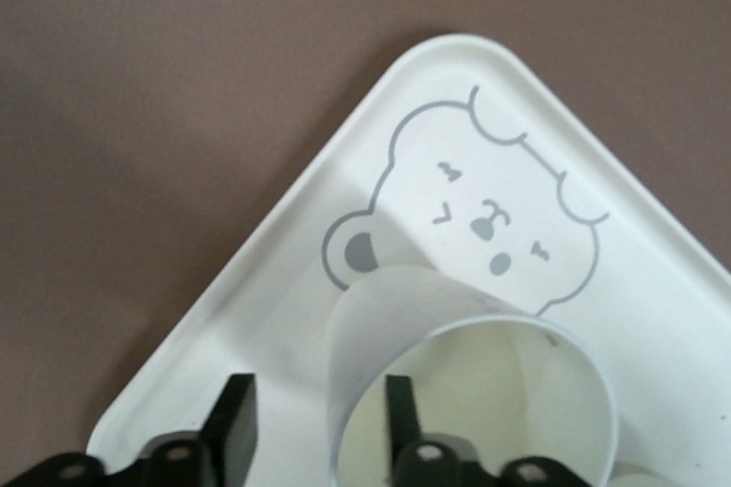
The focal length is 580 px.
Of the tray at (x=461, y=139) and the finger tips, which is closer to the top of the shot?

The tray at (x=461, y=139).

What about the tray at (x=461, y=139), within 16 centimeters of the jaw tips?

Yep.

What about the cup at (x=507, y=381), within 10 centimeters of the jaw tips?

Yep.

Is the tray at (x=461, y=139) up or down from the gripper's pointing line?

Up.

